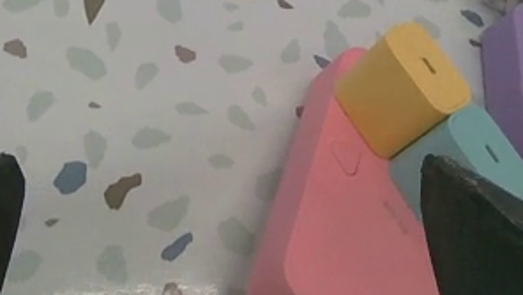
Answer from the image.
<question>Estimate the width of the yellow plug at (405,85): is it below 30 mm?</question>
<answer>Nope.</answer>
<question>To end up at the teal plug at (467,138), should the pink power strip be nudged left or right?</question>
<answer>Right.</answer>
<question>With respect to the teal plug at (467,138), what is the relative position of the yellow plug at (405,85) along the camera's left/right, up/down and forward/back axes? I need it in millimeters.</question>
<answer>Left: 23 mm, then up: 21 mm, then forward: 7 mm.</answer>
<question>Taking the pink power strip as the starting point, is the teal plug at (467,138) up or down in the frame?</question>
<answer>Up.</answer>
